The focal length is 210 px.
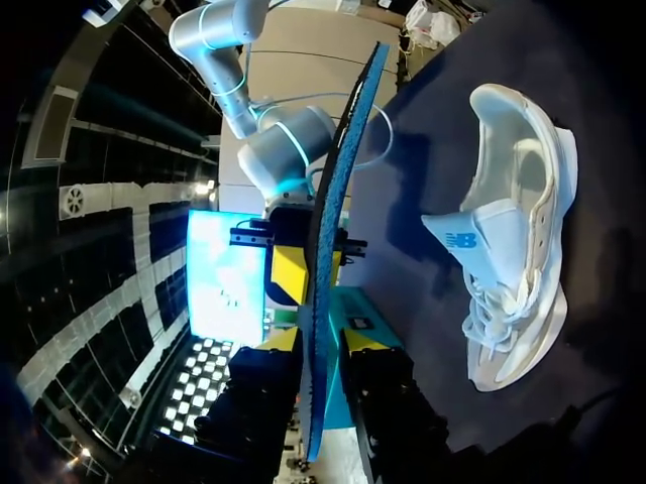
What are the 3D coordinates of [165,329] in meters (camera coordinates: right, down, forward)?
(-4.188, 2.203, 4.274)

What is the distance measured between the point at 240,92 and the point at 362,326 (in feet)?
2.165

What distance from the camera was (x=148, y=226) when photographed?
3689 millimetres

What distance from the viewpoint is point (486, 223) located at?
8.5 cm

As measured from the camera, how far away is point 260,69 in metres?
1.593

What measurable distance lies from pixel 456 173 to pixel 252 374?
1.205 feet

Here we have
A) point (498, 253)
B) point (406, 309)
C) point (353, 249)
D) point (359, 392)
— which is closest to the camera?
point (359, 392)

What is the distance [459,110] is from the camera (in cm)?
25.1

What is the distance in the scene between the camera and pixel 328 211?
0.071 meters

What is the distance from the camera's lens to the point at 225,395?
0.056 meters

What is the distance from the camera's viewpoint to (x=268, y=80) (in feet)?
5.438

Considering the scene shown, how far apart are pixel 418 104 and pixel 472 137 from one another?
0.742ft

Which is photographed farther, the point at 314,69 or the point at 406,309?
the point at 314,69

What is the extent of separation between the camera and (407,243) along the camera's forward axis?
0.443 metres

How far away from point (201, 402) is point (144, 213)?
4956 mm

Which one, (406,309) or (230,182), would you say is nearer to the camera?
(406,309)

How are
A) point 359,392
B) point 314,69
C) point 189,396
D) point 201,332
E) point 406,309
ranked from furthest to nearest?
1. point 189,396
2. point 314,69
3. point 201,332
4. point 406,309
5. point 359,392

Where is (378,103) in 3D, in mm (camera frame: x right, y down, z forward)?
(616, -1566, 1883)

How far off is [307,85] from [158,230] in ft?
15.204

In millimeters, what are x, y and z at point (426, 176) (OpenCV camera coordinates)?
(211, -141, 376)

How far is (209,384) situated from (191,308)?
4.749m

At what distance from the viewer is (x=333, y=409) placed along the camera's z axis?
0.389m

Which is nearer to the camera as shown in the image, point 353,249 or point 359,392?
point 359,392
